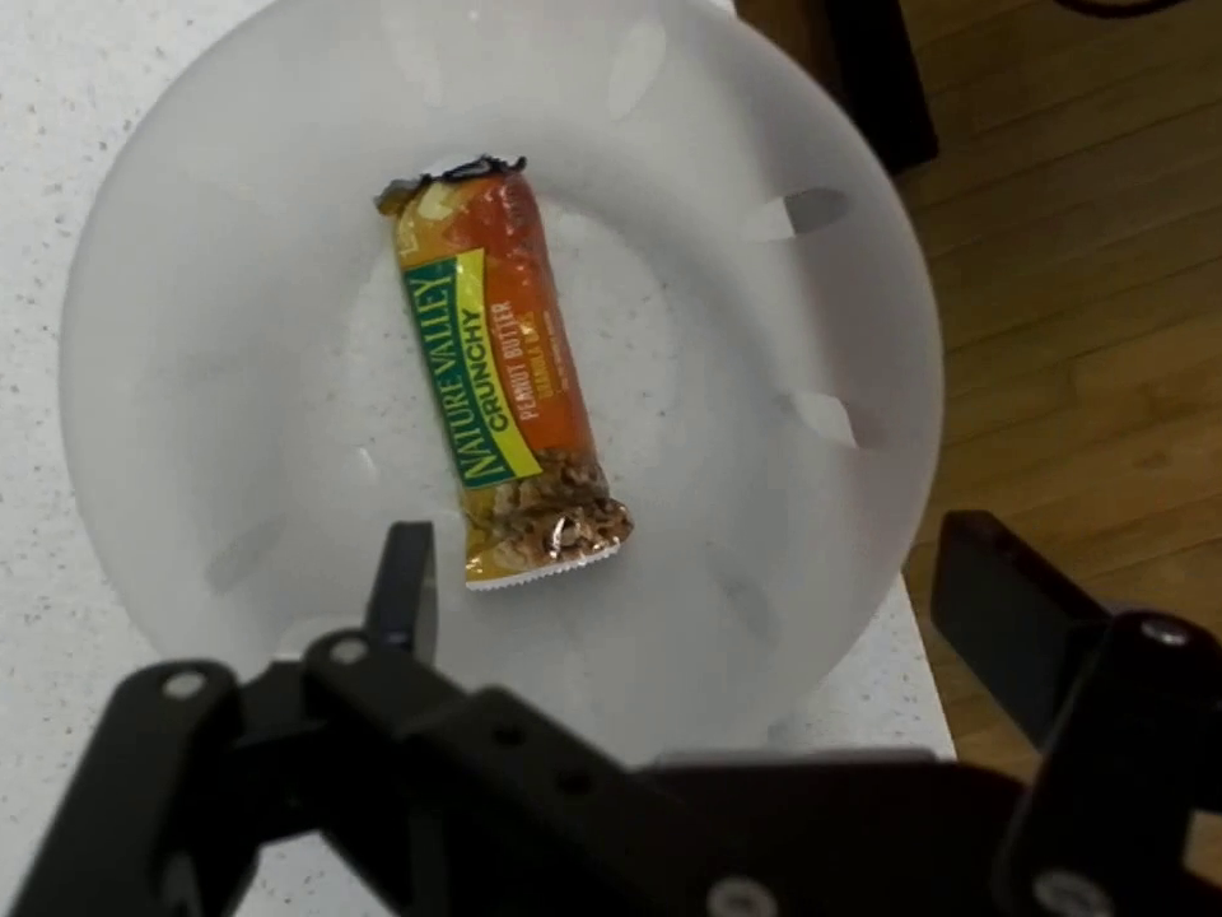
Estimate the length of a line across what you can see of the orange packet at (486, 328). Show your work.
Actual size ≈ 11.8 cm
Endpoints: (443, 173), (554, 572)
Size in the image = √((554 − 443)² + (572 − 173)²) = 414 px
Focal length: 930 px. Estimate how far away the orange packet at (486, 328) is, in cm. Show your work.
Distance from the camera = focal length × actual size / size in the image = 930 × 11.8 / 414 = 26.5 cm
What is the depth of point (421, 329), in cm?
26.5
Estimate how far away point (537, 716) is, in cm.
9.3
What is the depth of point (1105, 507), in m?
1.193
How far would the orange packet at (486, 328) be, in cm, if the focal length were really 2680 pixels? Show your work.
Distance from the camera = focal length × actual size / size in the image = 2680 × 11.8 / 414 = 76.4 cm
